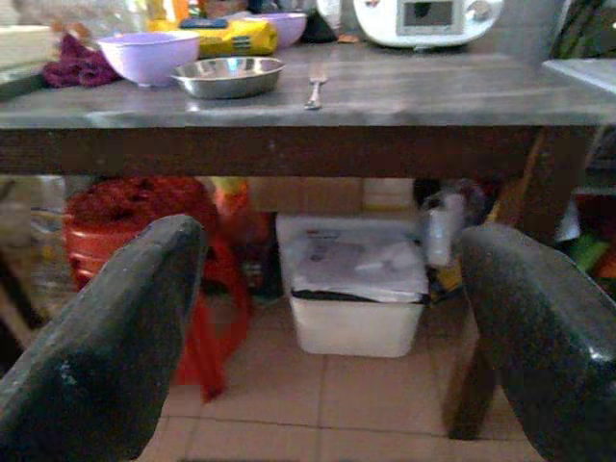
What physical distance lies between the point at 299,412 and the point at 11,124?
0.770m

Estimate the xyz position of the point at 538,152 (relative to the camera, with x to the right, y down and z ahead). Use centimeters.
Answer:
(27.1, -8.7, 46.0)

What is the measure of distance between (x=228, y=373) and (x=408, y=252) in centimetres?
53.9

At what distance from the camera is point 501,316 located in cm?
8.0

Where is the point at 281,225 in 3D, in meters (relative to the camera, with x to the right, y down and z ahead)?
(-0.075, -0.001, 1.072)

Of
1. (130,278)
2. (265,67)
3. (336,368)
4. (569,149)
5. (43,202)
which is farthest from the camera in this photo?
(43,202)

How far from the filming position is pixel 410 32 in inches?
29.01

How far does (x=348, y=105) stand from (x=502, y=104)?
174 millimetres

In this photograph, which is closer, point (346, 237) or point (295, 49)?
point (295, 49)

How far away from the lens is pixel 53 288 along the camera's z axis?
42.37 inches

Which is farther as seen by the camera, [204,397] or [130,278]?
[204,397]

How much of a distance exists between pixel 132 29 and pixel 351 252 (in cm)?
78.1

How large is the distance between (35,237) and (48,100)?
0.592 metres

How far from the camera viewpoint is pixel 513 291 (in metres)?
0.075

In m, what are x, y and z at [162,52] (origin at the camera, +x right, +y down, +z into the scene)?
(-0.202, -0.238, 0.535)

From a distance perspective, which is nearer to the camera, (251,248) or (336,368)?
(336,368)

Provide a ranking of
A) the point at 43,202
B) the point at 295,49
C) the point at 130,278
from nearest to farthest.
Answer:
the point at 130,278
the point at 295,49
the point at 43,202

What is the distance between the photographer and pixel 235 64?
56.5cm

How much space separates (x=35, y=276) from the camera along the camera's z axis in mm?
1066

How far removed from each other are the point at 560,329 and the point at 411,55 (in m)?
0.758

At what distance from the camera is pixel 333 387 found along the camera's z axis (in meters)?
0.940

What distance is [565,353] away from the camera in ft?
0.202

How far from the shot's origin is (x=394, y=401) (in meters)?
0.903
